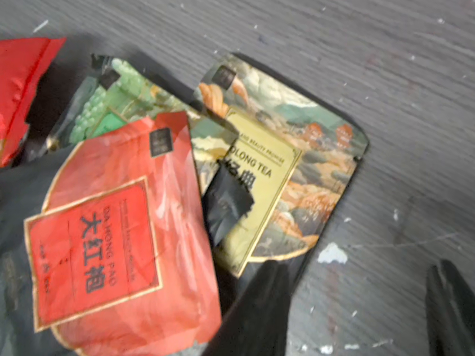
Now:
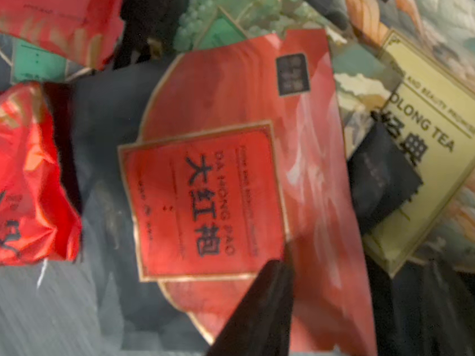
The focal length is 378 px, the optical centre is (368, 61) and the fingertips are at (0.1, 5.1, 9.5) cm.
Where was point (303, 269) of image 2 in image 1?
[167, 280]
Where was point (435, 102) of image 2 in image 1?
[258, 147]
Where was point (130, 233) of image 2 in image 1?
[29, 292]
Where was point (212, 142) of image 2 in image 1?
[101, 201]
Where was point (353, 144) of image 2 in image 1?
[206, 184]
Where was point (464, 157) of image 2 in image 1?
[277, 179]
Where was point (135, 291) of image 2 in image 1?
[29, 344]
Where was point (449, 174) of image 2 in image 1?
[269, 192]
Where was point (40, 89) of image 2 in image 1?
out of view
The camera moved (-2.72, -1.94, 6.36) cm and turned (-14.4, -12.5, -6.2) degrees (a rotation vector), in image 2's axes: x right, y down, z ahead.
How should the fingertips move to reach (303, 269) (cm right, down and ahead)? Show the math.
Match in image 1: (167, 280)
Lens distortion: small
With the camera's turn undone = (167, 280) rotated by (14.4, 12.5, 6.2) degrees = (263, 140)
Disparity in y = 140 − 269 = -129 px
Pixels from centre = 140 − 61 = 79 px
Depth = (focal length × move down − pixels from centre × move ahead) ÷ disparity = (378 × (-1.94) − 79 × 6.36) ÷ (-129) = (-733.32 − 502.44) ÷ (-129) = -1235.76 ÷ (-129) = 9.6 cm
Right of the camera ≈ -1.6 cm
Down from the camera ≈ 4.9 cm
Offset = (right, down, depth) − fingertips = (-1.6, 4.9, 9.6) − (0.1, 5.1, 9.5) = (-1.7, -0.2, 0.1) cm
Between the fingers? yes
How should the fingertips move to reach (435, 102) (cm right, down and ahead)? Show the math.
Match in image 1: (258, 147)
Lens distortion: small
With the camera's turn undone = (258, 147) rotated by (14.4, 12.5, 6.2) degrees = (342, 42)
Disparity in x = 342 − 435 = -93 px
Pixels from centre = 342 − 368 = -26 px
Depth = (focal length × move right − pixels from centre × move ahead) ÷ disparity = (378 × (-2.72) − (-26) × 6.36) ÷ (-93) = (-1028.16 − (-165.36)) ÷ (-93) = -862.8 ÷ (-93) = 9.3 cm
Right of the camera = (x − centre x) × depth ÷ focal length = (435 − 368) × 9.3 ÷ 378 = 1.6 cm
Down from the camera = (y − centre y) × depth ÷ focal length = (102 − 61) × 9.3 ÷ 378 = 1.0 cm
Offset = (right, down, depth) − fingertips = (1.6, 1.0, 9.3) − (0.1, 5.1, 9.5) = (1.5, -4.1, -0.2) cm
Between the fingers? no
